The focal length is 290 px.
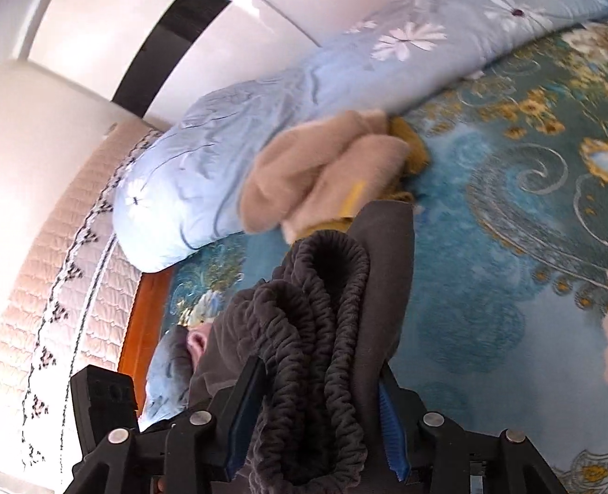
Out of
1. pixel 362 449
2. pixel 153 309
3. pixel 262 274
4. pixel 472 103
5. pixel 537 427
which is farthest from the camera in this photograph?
pixel 153 309

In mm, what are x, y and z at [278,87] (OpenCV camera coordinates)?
(-89, -549, 868)

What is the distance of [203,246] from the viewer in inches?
36.85

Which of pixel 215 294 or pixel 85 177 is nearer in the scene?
pixel 215 294

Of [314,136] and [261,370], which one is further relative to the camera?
[314,136]

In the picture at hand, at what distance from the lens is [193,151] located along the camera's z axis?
2.528 ft

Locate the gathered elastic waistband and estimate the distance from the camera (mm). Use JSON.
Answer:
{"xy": [322, 334], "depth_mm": 117}

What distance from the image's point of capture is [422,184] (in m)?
0.38

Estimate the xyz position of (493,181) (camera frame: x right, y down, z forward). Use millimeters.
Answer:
(229, -90, 290)

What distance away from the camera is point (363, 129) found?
373 mm

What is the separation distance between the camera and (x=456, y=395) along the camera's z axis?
214 millimetres

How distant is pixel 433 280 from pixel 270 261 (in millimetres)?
352

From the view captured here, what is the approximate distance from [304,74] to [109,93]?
4.758 feet

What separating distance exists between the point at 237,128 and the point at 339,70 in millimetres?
330

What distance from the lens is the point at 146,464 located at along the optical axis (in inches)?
2.18

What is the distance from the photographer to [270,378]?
106 mm

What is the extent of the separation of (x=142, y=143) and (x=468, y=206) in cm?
149.4

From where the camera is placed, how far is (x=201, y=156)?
0.75 meters
